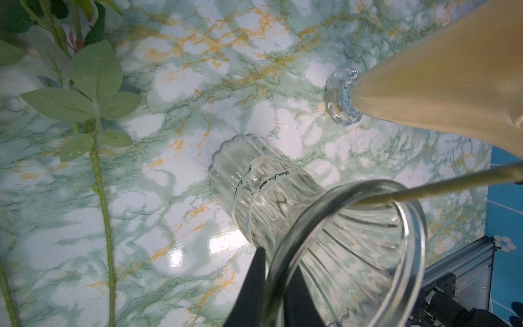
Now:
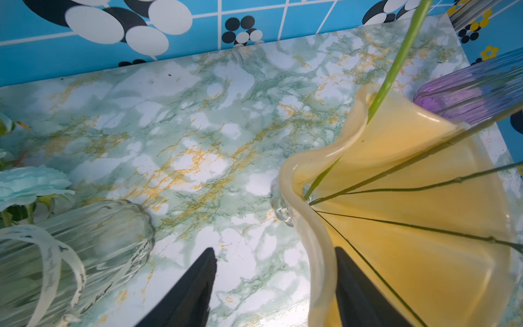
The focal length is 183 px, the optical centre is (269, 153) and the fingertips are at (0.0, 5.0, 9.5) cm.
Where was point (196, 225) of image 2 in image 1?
[255, 96]
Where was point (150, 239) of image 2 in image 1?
[208, 96]
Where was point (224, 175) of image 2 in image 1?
[288, 53]
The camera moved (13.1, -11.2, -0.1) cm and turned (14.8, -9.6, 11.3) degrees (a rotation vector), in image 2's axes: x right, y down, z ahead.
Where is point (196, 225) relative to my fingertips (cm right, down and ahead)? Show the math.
Same point in image 1: (255, 96)
Lens distortion: small
With the camera's turn undone = (255, 96) rotated by (-14.8, 9.6, -11.3) degrees = (280, 146)
Shift in x = 280 - 196 = 84 px
Pixels from centre = 280 - 269 = 11 px
Depth = (focal length × move right - pixels from centre × move ahead) / shift = (183 × 13.1 - 11 × (-0.1)) / 84 = (2397.3 - (-1.1)) / 84 = 2398.4 / 84 = 28.6 cm
Right of the camera ≈ -11.6 cm
Down from the camera ≈ 10.6 cm
From the fingertips = (right, down, depth) - fingertips = (-11.6, 10.6, 28.6) - (0.0, 5.0, 9.5) = (-11.6, 5.6, 19.1) cm
If I closed now, would that point be between the fingertips? no
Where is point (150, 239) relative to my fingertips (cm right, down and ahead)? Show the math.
Same point in image 1: (208, 96)
Lens distortion: small
With the camera's turn undone = (208, 96) rotated by (-14.8, 9.6, -11.3) degrees = (237, 155)
Shift in x = 237 - 150 = 87 px
Pixels from centre = 237 - 269 = -32 px
Depth = (focal length × move right - pixels from centre × move ahead) / shift = (183 × 13.1 - (-32) × (-0.1)) / 87 = (2397.3 - 3.2) / 87 = 2394.1 / 87 = 27.5 cm
Right of the camera ≈ -18.1 cm
Down from the camera ≈ 12.2 cm
From the fingertips = (right, down, depth) - fingertips = (-18.1, 12.2, 27.5) - (0.0, 5.0, 9.5) = (-18.1, 7.2, 18.0) cm
If I closed now, would that point be between the fingertips? no
